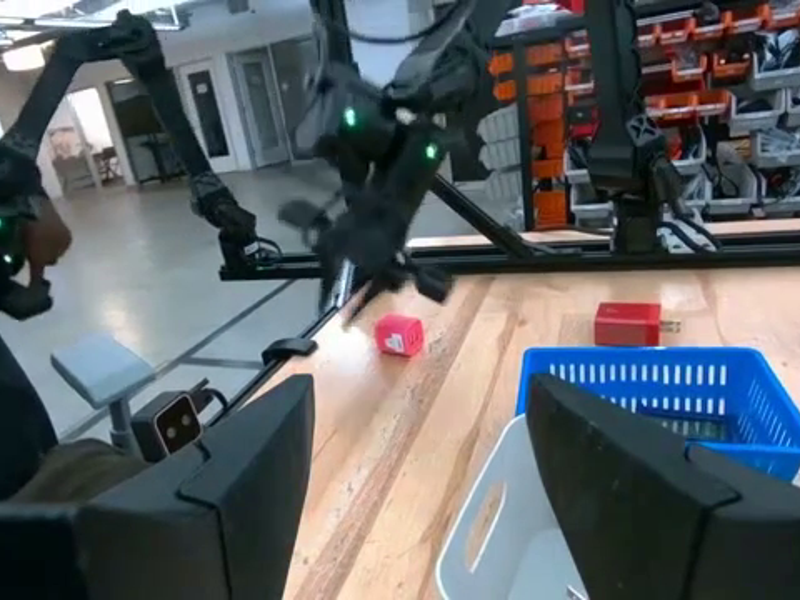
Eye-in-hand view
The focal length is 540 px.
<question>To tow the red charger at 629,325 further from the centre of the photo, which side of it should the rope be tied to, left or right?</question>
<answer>right</answer>
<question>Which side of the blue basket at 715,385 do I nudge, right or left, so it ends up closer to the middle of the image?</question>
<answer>right</answer>
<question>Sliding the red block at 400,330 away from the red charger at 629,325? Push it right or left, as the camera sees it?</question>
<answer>left</answer>
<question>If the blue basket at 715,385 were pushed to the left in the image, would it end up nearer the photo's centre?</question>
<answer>yes</answer>
